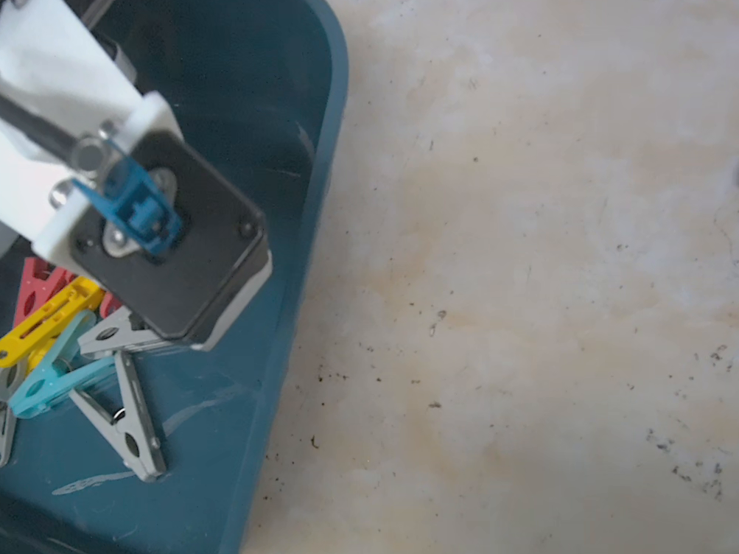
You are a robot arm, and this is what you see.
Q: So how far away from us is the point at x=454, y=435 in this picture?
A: approximately 20 cm
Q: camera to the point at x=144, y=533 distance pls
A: approximately 19 cm
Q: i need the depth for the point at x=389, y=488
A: approximately 19 cm
